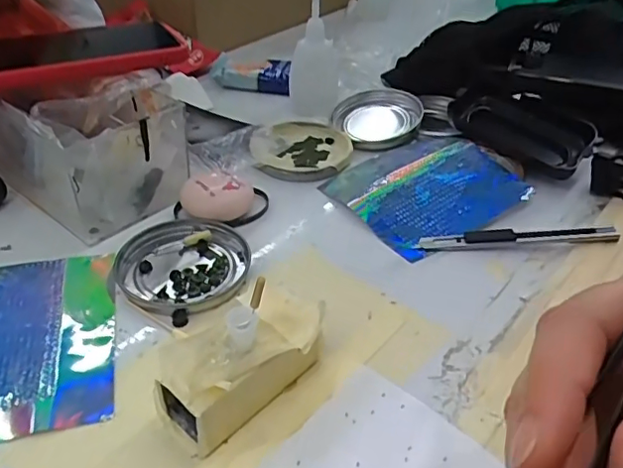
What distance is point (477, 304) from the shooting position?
332 millimetres

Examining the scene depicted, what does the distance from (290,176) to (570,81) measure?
268 mm

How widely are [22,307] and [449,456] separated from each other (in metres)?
0.241

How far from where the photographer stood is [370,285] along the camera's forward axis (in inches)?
13.53

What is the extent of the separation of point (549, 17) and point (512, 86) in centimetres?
16.4

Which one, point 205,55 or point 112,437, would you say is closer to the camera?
point 112,437

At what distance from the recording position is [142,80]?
396 millimetres

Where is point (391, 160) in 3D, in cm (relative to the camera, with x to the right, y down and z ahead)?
(6.2, -5.7, 44.2)

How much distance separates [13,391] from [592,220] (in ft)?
1.228

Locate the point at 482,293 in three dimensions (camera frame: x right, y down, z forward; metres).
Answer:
(0.102, 0.036, 0.338)

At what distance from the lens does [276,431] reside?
262 millimetres

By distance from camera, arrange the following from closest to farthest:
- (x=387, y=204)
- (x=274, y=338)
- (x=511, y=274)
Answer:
(x=274, y=338), (x=511, y=274), (x=387, y=204)

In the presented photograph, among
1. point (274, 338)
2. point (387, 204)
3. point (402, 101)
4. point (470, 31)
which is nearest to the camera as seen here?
point (274, 338)

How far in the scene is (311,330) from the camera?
0.266m

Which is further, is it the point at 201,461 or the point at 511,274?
the point at 511,274

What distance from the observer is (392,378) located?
0.948 feet

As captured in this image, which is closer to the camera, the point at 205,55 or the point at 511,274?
the point at 511,274

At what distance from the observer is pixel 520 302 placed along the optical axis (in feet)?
1.101

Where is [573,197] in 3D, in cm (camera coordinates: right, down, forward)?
(19.6, -2.7, 42.5)

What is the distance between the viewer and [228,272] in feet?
1.146

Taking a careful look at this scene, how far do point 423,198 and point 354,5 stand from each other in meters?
0.489

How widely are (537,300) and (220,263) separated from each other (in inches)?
7.53

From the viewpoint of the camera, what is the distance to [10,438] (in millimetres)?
256
